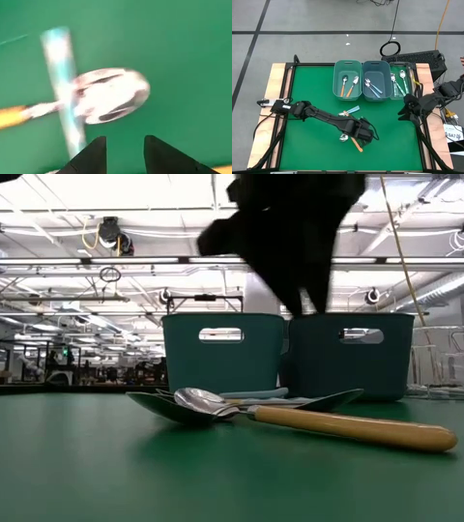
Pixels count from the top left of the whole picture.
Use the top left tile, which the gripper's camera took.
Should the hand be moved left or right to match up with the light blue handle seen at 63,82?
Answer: left
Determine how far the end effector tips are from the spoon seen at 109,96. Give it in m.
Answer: around 0.061 m
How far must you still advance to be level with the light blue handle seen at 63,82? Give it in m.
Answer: around 0.071 m
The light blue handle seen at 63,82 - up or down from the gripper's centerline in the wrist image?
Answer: up
